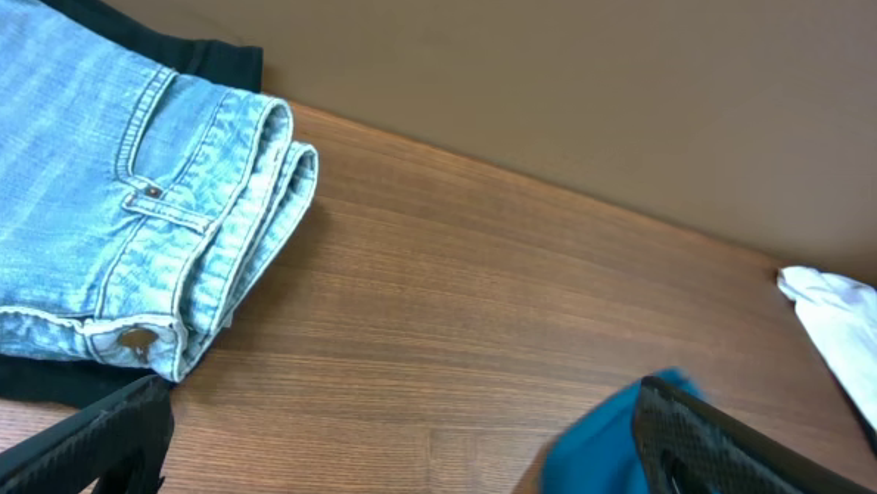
wrist-cam TCP alignment to the black garment located at x=223, y=62 = left 140 mm, then up 28 mm
end effector to the blue fabric located at x=126, y=176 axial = 205 mm
sideways move to the blue fabric located at x=126, y=176 = left 171 mm
